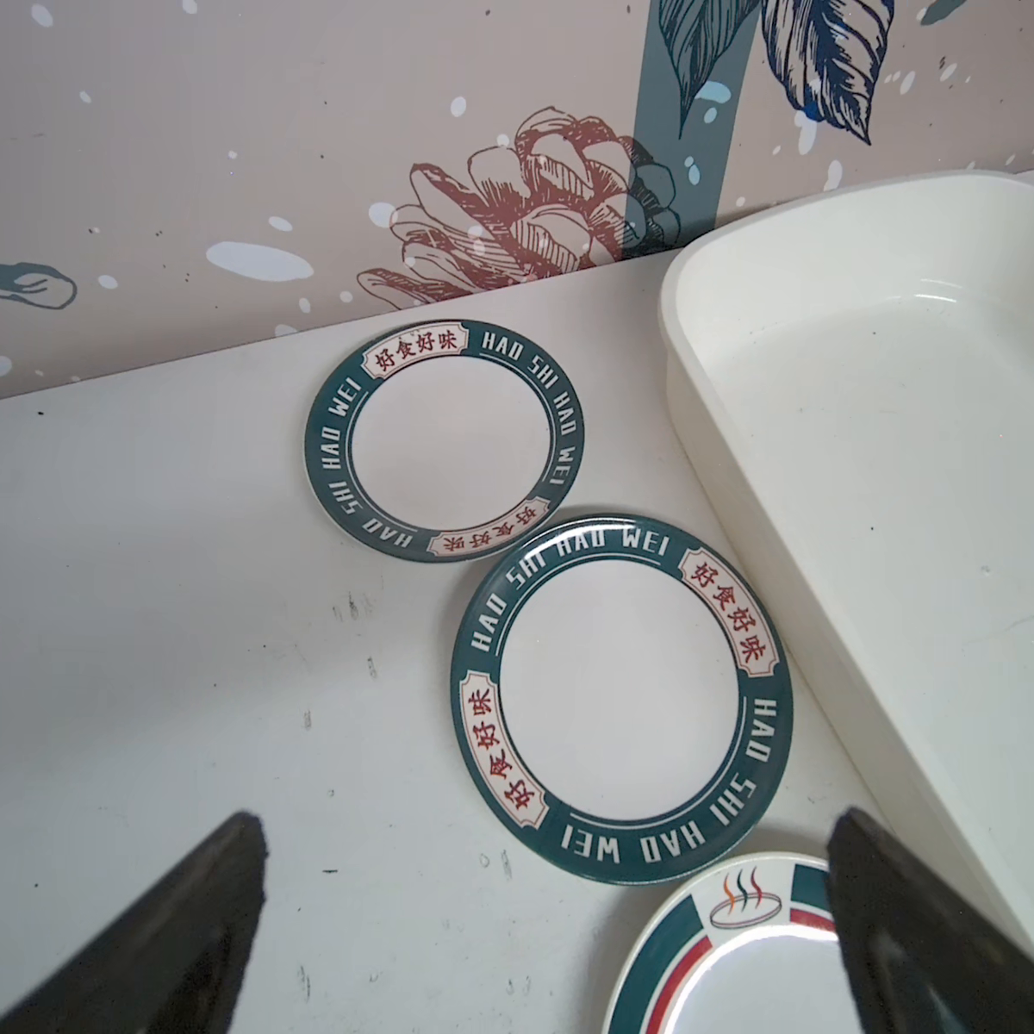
The lettered plate at (619, 665) measures 0.178 meters across.
Seen from the camera, the lettered plate at (619, 665) lies at a depth of 0.322 meters.
